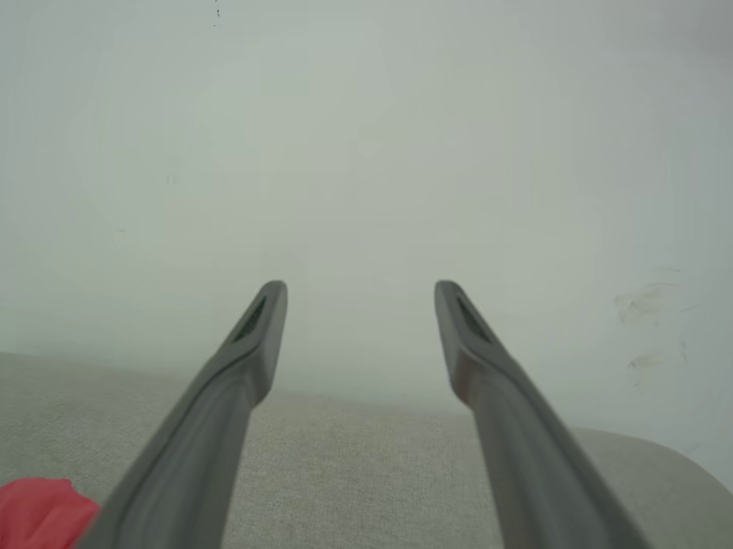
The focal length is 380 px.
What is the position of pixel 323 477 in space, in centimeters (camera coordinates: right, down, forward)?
(-3.8, 18.2, 33.0)

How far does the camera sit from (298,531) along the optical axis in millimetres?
277

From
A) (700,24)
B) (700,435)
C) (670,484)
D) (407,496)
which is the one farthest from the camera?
(700,435)

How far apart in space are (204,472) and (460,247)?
53.2 cm

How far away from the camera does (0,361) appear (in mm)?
503

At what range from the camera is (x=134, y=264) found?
0.651 m

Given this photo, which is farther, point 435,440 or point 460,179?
point 460,179

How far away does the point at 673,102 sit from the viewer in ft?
1.551

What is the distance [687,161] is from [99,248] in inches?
36.79

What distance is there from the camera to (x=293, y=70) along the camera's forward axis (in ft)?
1.751

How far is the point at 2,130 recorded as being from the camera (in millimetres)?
626

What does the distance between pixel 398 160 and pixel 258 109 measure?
0.228 meters

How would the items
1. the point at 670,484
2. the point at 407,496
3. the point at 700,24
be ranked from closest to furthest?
the point at 407,496 → the point at 670,484 → the point at 700,24

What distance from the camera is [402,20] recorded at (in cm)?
49.7

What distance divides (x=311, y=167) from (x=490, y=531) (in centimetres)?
49.2

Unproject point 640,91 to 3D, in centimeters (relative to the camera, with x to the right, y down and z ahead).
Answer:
(35.8, -23.9, 47.5)

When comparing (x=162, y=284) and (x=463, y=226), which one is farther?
(x=162, y=284)

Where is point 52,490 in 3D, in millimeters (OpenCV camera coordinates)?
(-227, 157, 253)

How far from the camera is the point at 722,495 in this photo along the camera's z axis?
35.4cm

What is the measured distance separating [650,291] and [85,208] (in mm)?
929

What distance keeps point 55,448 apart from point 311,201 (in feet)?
1.397

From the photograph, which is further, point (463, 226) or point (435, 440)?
point (463, 226)

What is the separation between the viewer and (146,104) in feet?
1.894
